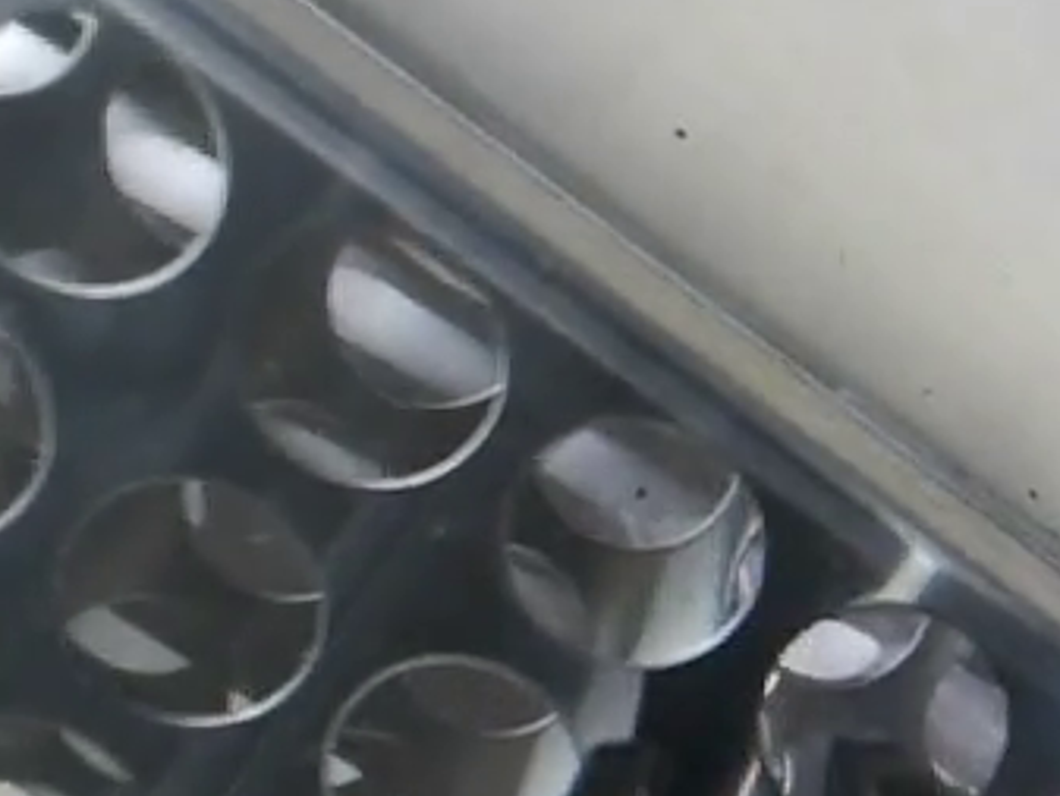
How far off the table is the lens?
205 mm
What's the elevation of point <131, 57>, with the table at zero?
84 mm
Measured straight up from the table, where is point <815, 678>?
84 mm
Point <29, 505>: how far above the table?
84 mm
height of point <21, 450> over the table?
80 mm
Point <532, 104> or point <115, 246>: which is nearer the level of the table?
Point <532, 104>
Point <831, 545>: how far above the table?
86 mm
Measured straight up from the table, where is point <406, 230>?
86 mm
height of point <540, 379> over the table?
86 mm
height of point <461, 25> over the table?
0 mm
